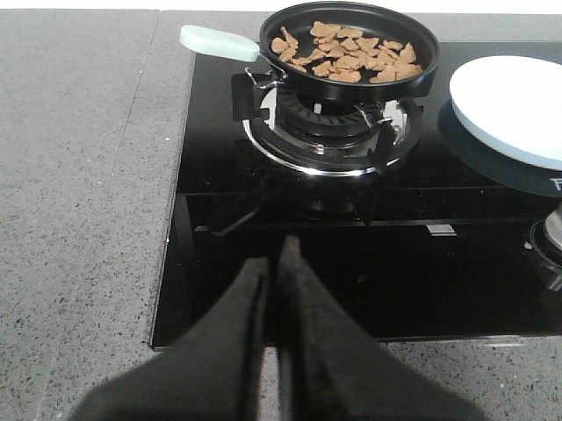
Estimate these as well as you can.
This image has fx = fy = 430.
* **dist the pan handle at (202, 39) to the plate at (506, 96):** 35.3 centimeters
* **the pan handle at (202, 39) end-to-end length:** 6.1 centimeters
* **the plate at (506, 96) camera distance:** 48.8 centimeters
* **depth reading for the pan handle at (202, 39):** 32.1 centimeters
